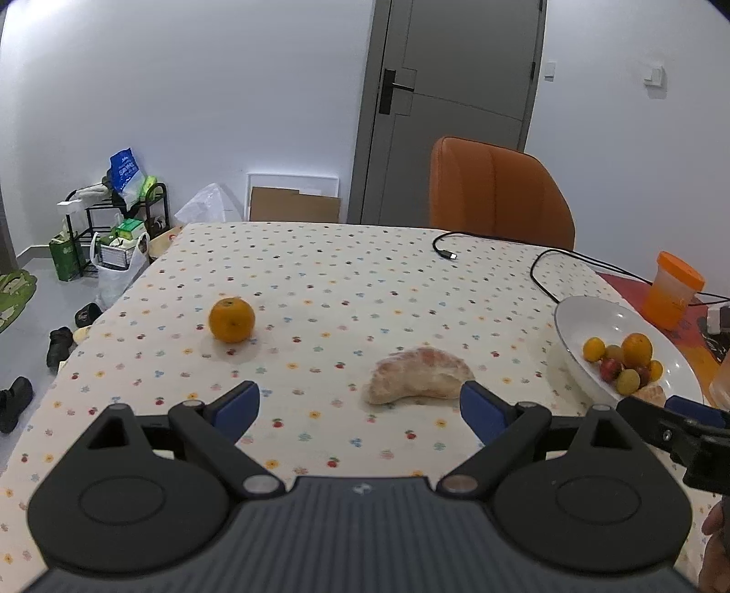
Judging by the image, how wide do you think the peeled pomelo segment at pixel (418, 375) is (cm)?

approximately 3.9 cm

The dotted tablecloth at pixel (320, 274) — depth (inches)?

approximately 15.1 in

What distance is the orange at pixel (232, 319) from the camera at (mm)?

approximately 255 mm

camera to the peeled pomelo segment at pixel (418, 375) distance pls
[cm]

approximately 24.6 cm

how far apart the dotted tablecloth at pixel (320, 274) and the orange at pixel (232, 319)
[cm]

approximately 14.7 cm

